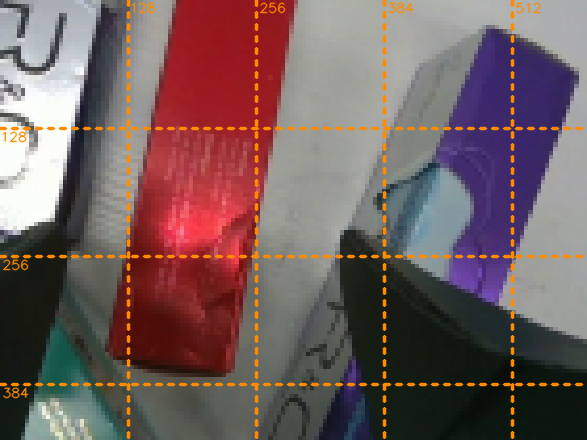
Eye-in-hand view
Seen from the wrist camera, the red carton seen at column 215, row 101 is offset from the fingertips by 0.3 cm right.
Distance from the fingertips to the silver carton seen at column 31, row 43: 9.0 cm.
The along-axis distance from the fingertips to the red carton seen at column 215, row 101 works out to 5.1 cm.
